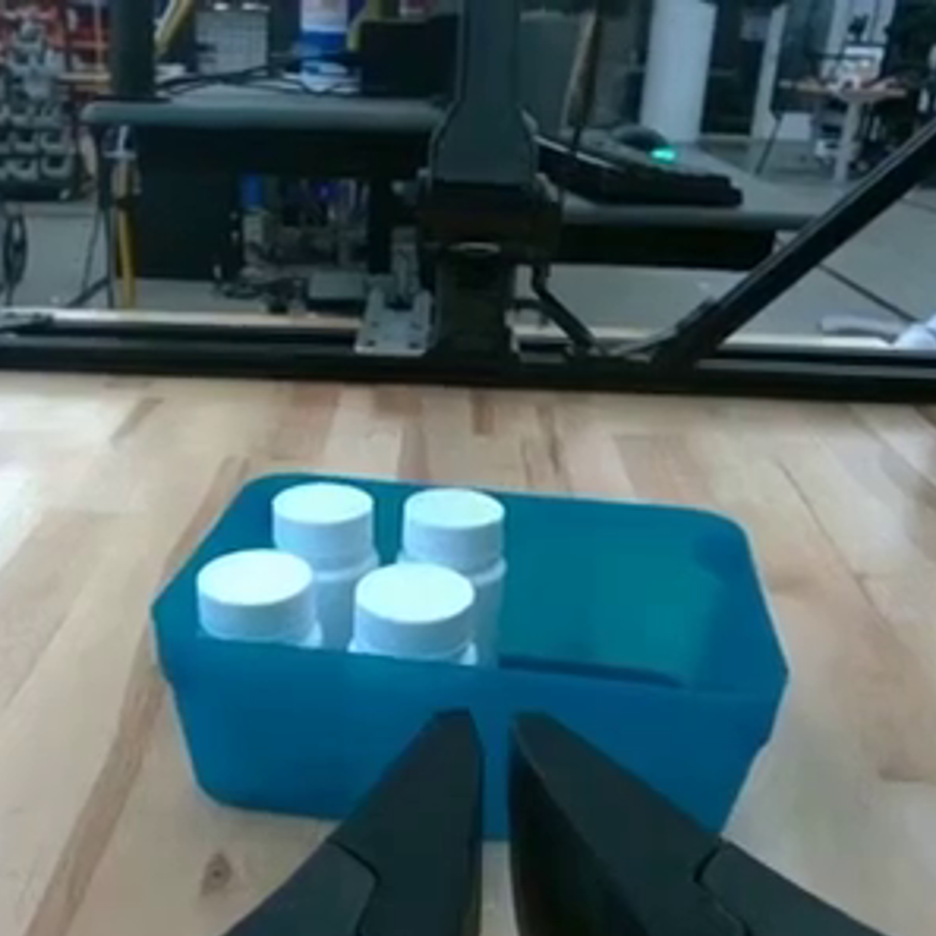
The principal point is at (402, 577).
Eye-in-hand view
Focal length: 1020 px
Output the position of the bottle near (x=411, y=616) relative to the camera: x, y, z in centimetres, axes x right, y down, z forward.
(0.3, 1.1, 31.0)
